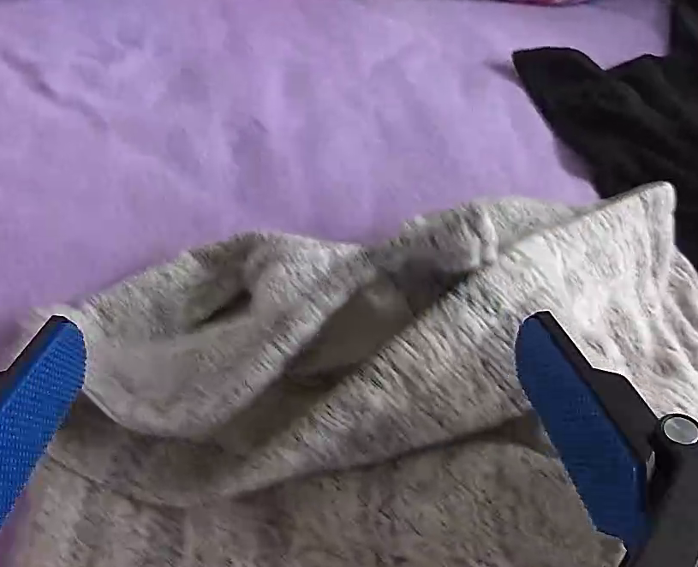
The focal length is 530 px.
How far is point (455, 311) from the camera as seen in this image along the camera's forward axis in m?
0.216

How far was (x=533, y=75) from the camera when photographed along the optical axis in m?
0.591

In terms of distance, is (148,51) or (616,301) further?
(148,51)

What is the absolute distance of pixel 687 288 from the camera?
0.390 m

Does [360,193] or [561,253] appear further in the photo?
[360,193]

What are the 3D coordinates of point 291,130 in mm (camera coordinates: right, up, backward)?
(-54, 145, -485)

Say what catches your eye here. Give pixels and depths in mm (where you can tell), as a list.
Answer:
- bed [133,153]: 436 mm
- sweater [304,479]

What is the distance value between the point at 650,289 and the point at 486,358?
0.779 ft

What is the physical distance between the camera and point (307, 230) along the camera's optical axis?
0.424 meters

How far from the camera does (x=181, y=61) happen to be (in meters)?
0.518

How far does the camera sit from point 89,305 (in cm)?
34.2

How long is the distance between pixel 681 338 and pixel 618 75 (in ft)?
1.465

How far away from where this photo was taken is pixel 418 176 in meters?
0.478

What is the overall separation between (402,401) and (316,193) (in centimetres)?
27.2

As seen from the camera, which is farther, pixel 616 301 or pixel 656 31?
pixel 656 31

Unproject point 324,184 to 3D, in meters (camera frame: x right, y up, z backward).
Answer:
(-0.021, 0.086, -0.454)

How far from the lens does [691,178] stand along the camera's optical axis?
498mm

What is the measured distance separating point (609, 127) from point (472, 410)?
1.543 ft
